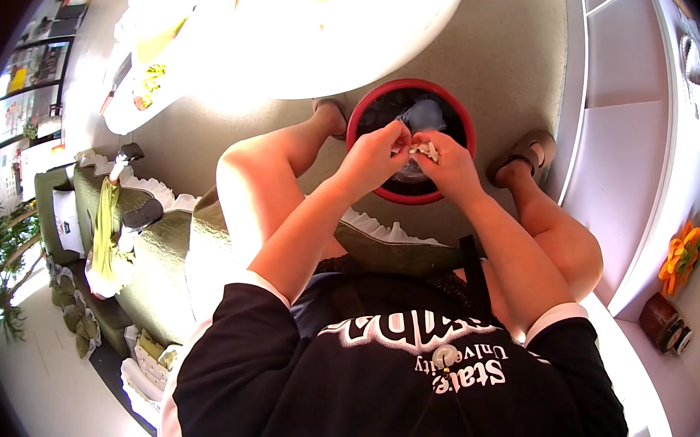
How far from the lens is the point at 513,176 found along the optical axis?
53.6cm

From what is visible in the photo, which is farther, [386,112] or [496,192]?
[496,192]

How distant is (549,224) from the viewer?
0.343 meters

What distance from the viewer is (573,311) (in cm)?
20.6

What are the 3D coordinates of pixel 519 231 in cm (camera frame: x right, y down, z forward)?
(21.8, 1.5, 27.9)

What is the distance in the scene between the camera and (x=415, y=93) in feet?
1.383

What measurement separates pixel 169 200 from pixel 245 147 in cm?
61.1

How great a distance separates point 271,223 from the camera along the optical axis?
1.213ft

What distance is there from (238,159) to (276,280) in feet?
0.621

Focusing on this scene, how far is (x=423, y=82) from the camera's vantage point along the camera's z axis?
389 millimetres

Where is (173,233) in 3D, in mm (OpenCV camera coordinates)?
(-533, 39, 636)

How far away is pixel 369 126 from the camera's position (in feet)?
1.567

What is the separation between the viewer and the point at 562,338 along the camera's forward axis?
185 mm

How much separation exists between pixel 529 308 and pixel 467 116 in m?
0.325

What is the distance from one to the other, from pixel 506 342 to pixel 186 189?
1.076m

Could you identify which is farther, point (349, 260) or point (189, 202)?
point (189, 202)

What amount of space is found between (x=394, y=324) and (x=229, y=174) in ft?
1.015

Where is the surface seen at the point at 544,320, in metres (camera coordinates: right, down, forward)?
(0.234, 0.122, 0.225)

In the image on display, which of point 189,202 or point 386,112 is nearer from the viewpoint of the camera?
point 386,112

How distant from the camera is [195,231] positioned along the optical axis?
53.7cm

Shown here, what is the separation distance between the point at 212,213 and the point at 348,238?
1.078ft
